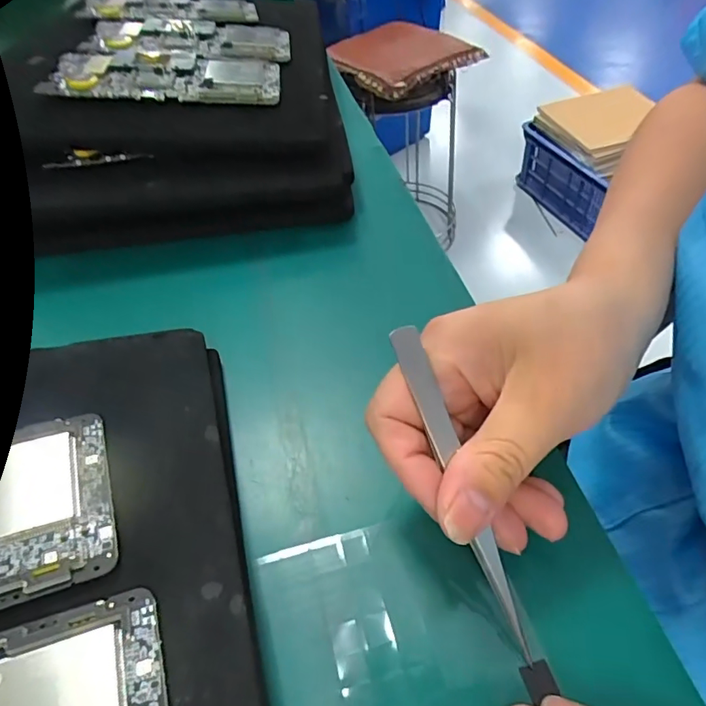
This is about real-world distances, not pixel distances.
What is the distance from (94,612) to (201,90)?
0.311 m

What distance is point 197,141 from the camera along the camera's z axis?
0.320 m

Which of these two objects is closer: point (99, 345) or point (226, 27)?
point (99, 345)

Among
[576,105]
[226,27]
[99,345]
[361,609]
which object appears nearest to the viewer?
[361,609]

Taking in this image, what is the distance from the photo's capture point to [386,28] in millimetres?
1076

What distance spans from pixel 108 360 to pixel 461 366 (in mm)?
165

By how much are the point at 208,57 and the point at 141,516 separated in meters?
0.343

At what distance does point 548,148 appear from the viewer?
137.7cm

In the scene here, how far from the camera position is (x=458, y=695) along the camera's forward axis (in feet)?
0.577

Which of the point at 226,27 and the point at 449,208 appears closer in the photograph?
the point at 226,27

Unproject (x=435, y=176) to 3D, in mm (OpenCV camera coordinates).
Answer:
(285, -611, 1778)

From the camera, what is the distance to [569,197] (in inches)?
54.45

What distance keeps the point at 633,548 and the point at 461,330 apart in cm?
15.5

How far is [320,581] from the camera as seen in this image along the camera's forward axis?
199 mm

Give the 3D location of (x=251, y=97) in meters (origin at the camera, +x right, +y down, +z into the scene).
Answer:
(-0.068, -0.171, 0.343)

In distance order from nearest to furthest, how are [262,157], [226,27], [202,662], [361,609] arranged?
[202,662]
[361,609]
[262,157]
[226,27]

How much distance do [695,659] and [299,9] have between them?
542 mm

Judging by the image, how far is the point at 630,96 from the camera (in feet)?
4.308

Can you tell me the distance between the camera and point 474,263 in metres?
1.538

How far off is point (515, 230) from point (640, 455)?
1.307m

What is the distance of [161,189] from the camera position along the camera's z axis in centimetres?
31.7

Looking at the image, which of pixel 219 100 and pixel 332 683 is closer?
pixel 332 683

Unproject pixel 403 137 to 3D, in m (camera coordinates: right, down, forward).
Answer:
(0.146, -0.627, 1.492)
